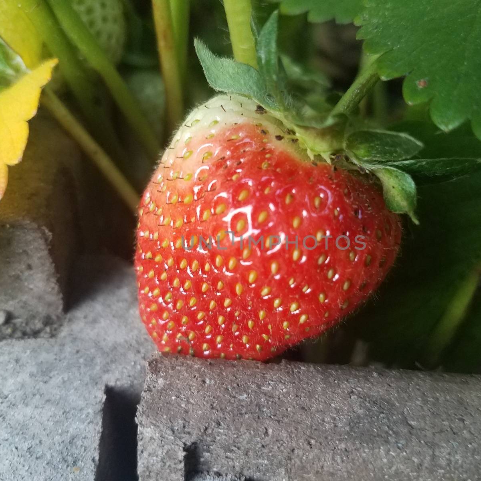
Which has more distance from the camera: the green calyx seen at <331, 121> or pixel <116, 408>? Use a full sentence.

Between pixel <116, 408> and the green calyx seen at <331, 121>, the greater distance from the camera belongs to pixel <116, 408>.

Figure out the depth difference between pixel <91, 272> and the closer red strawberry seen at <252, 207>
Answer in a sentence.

The depth of pixel <91, 272> minus the depth of the red strawberry seen at <252, 207> comes out to 3.6cm.

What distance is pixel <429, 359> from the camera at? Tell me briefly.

The distance from the camera to pixel <429, 359> is 11.4cm.

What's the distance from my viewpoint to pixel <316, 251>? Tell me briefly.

In this image, the depth of pixel <316, 251> is roughly 8.6cm.

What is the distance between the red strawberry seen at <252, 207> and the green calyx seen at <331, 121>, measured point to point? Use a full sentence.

Measured point to point, the red strawberry seen at <252, 207> and the green calyx seen at <331, 121> are 1.6cm apart.

